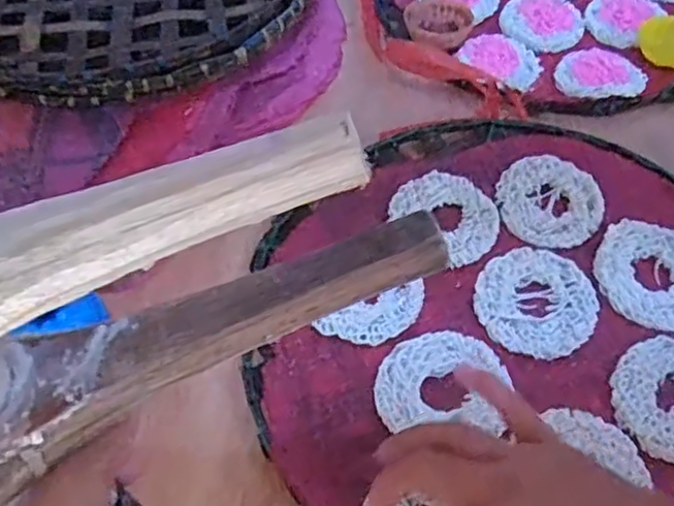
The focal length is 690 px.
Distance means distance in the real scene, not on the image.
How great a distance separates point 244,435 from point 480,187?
244 mm

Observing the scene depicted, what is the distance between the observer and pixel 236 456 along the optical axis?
16.14 inches

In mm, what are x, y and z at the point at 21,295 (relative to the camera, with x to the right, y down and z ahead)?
(-80, 11, 183)

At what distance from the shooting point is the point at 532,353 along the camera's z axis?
16.83 inches

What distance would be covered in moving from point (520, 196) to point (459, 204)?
47mm

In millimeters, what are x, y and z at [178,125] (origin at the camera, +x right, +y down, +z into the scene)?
(-124, -100, 546)

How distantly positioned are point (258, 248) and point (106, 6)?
27.4 centimetres

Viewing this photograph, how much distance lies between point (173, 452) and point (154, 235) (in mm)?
261

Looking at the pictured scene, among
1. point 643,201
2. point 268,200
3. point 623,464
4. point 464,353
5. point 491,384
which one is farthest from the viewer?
point 643,201

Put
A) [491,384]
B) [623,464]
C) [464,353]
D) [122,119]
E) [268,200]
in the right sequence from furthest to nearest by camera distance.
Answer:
[122,119]
[464,353]
[623,464]
[491,384]
[268,200]

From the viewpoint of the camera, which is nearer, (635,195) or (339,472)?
(339,472)

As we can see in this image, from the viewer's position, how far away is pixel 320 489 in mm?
387

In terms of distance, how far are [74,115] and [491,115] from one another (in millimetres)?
329

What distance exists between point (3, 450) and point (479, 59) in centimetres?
49.5

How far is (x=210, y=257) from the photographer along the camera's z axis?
49.0cm

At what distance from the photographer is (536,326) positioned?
0.438 meters

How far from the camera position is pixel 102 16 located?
0.583m

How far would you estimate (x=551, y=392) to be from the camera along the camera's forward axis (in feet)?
1.357

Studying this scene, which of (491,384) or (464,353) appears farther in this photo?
(464,353)

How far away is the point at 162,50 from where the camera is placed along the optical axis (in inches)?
21.42

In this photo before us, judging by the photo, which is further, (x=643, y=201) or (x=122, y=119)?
(x=122, y=119)

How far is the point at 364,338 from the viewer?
44.0 centimetres

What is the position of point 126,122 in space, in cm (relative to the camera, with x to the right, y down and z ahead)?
(-16.1, -10.1, 53.9)
